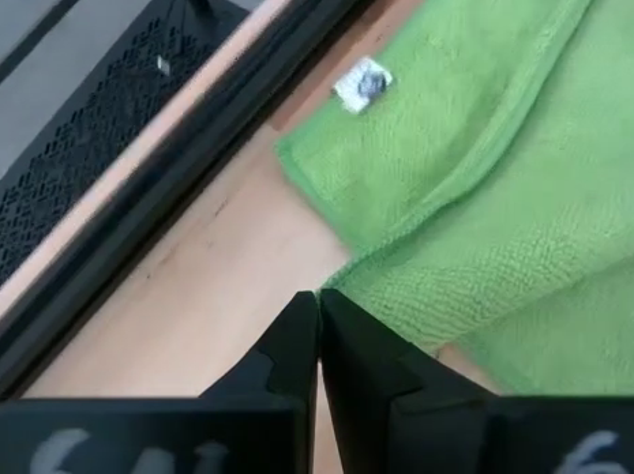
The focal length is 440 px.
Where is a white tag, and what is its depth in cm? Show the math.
Location: (359, 87)
Edges: (344, 103), (381, 66)
Span in the image = sqrt((381 - 344)^2 + (103 - 66)^2) = 52 px
Real span: about 2.2 cm
Distance = focal length * real span / span in the image = 440 * 2.2 / 52 = 18.6 cm
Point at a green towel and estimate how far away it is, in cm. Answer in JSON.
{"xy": [507, 187], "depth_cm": 16.0}
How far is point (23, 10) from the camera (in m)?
1.541
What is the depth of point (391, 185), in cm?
17.0
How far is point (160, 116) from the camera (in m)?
0.193
